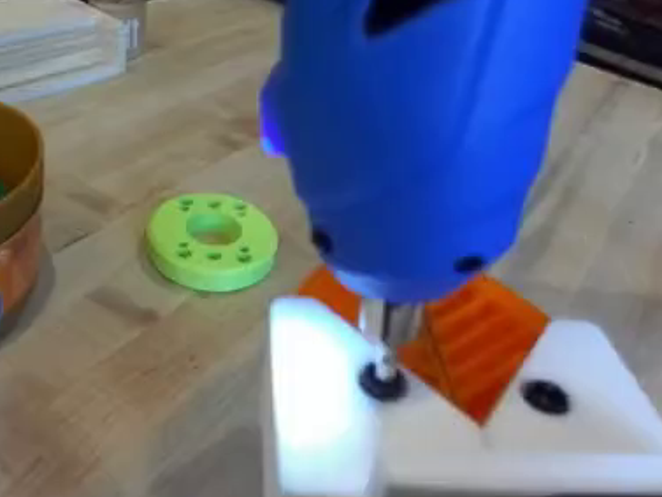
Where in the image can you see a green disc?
(211, 243)

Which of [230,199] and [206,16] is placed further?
[206,16]

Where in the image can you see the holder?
(453, 431)

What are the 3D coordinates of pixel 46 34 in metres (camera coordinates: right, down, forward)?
(-0.263, -0.199, 0.557)

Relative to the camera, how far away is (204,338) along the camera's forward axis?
0.379 meters

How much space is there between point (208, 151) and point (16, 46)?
20.0 centimetres

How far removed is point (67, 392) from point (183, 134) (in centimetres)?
29.6

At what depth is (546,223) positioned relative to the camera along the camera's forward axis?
565 mm

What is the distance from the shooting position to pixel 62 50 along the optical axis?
57.6cm

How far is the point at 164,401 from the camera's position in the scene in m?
0.337

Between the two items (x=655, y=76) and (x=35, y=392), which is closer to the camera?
(x=35, y=392)

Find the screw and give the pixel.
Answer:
[381, 380]

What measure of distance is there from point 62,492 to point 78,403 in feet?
0.164

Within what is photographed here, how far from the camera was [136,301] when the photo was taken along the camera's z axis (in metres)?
0.388

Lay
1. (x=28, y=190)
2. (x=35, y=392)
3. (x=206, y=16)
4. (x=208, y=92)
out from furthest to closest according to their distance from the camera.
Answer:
(x=206, y=16), (x=208, y=92), (x=35, y=392), (x=28, y=190)

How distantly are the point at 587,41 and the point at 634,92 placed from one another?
1.042 meters

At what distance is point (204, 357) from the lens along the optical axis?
36.7 centimetres

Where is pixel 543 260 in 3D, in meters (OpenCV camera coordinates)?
(0.161, 0.009, 0.522)

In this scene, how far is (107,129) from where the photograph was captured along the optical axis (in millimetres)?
540

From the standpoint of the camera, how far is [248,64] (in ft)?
2.321
